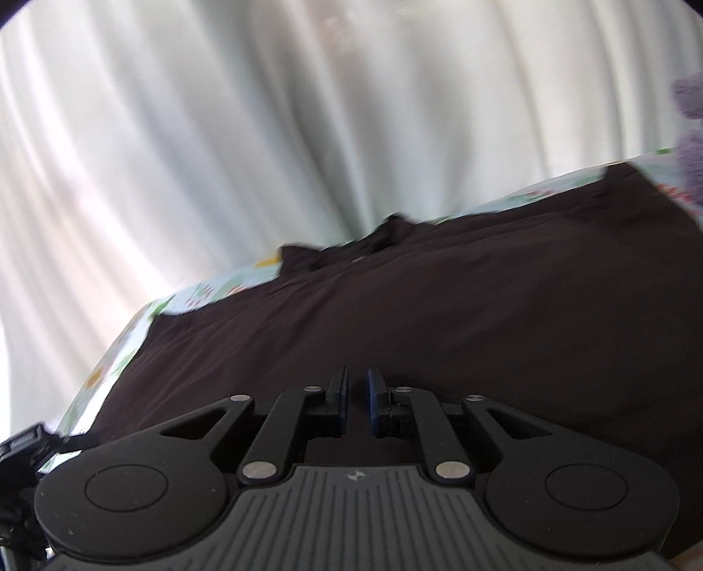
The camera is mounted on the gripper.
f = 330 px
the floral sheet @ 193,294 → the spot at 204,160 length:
26 cm
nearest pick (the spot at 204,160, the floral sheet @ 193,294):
The spot at 204,160
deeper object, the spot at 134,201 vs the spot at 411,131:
The spot at 134,201
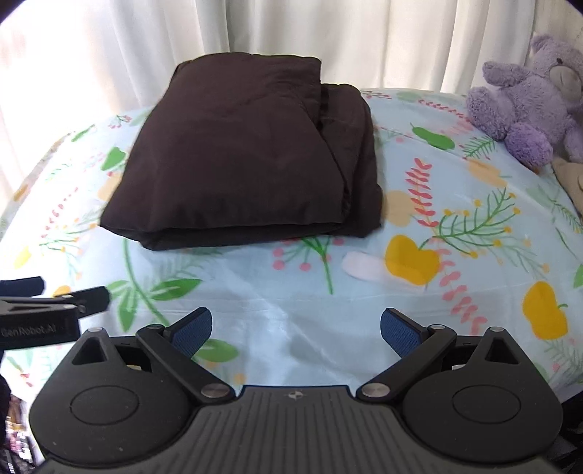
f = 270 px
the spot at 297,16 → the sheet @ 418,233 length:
58 cm
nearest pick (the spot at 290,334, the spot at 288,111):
The spot at 290,334
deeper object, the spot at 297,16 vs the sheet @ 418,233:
The spot at 297,16
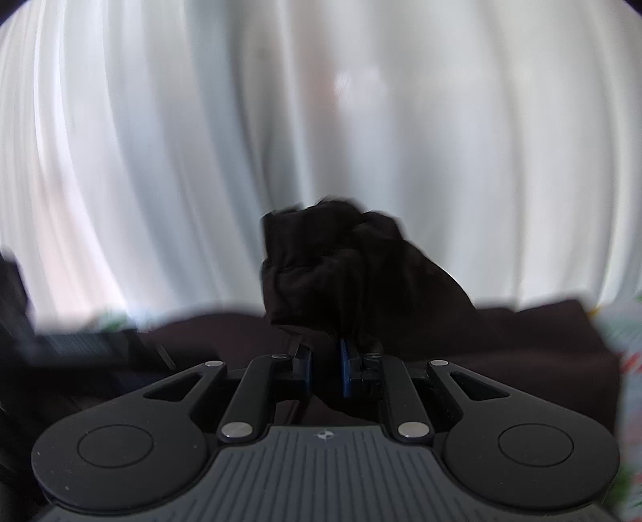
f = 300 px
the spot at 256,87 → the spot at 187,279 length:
37 cm
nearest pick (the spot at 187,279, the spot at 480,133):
The spot at 480,133
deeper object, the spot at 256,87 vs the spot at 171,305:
The spot at 171,305
